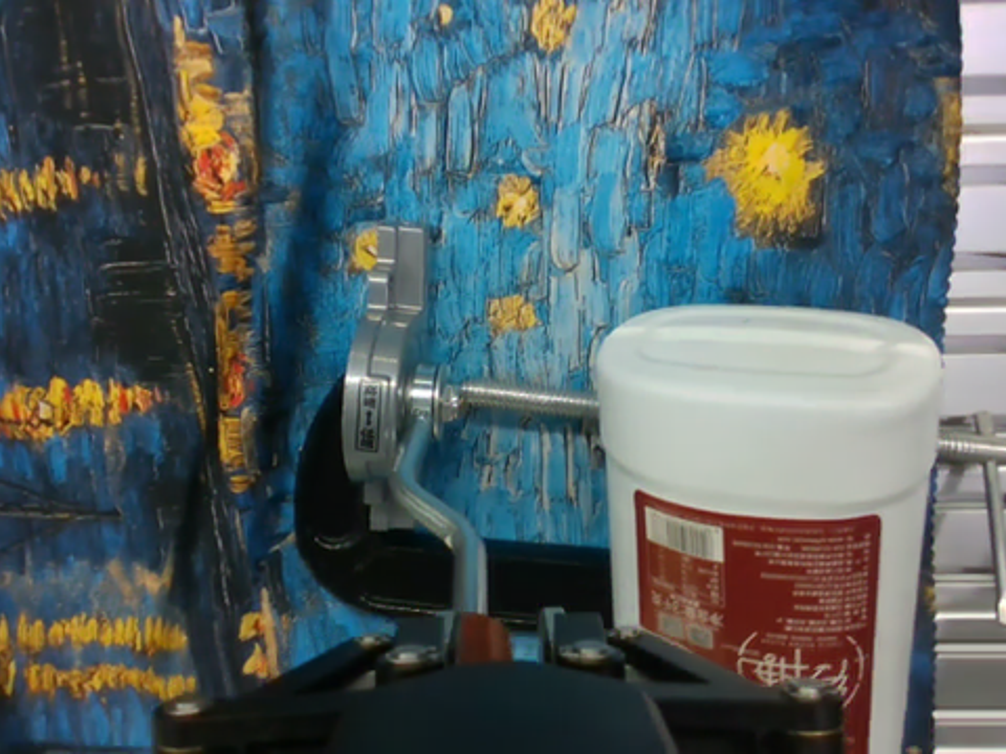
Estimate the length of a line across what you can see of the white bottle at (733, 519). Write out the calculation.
True size ≈ 11.8 cm
Endpoints: (610, 505), (920, 541)
Size in pixels = √((920 − 610)² + (541 − 505)²) = 312 px
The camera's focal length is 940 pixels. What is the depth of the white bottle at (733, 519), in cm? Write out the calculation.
Depth = focal length × true size / size in pixels = 940 × 11.8 / 312 = 35.6 cm
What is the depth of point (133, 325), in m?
0.472
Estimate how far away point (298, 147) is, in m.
0.436
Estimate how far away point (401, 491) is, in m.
0.421
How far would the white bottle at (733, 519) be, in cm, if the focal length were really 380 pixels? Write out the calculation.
Depth = focal length × true size / size in pixels = 380 × 11.8 / 312 = 14.4 cm
